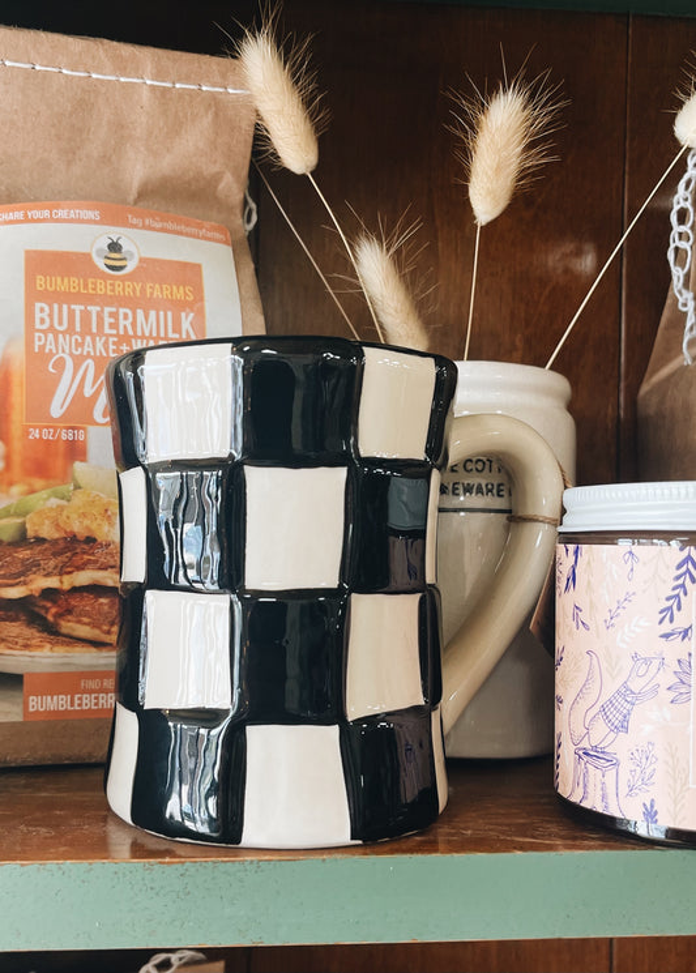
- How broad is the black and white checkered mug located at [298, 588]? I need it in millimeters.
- About 96 millimeters.
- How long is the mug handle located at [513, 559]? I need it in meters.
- About 0.087 meters.
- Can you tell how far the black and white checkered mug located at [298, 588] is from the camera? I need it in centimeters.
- About 31.9 centimeters.
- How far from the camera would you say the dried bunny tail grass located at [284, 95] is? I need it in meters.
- About 0.407 meters.
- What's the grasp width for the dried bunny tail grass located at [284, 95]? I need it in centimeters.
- About 1.9 centimeters.
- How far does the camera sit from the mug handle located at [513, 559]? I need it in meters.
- About 0.376 meters.
